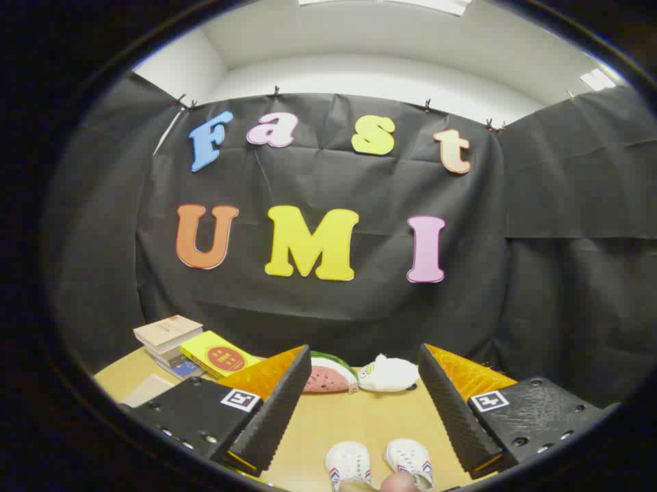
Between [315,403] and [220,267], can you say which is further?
[220,267]

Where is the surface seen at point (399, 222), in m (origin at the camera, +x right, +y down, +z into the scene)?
(0.274, -0.108, 0.829)

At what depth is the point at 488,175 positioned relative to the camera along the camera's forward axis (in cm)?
80.2

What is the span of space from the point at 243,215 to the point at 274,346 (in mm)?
627

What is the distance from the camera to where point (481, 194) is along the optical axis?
802 mm

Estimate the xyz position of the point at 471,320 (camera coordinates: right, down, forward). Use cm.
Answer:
(60.8, 38.4, 76.6)

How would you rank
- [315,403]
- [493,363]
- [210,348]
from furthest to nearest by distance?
[493,363] → [210,348] → [315,403]

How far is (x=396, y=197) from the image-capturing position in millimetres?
838

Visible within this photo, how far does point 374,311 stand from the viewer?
80.9 centimetres

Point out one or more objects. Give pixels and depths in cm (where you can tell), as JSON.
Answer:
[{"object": "yellow box", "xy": [220, 354], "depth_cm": 57.3}, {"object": "wooden table", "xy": [367, 424]}, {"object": "watermelon-slice toy", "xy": [330, 376], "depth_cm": 52.9}, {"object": "white plush toy", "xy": [389, 374], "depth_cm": 51.5}]

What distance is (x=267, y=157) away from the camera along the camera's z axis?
0.895m

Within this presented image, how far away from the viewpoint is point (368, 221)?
0.845 metres

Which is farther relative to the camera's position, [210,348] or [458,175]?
[458,175]

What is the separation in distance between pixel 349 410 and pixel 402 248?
0.684 metres

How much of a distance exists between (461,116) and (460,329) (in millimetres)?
1274

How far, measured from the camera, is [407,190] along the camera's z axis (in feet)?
2.730

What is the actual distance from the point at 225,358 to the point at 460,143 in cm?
142.1

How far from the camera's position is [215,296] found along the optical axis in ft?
2.767
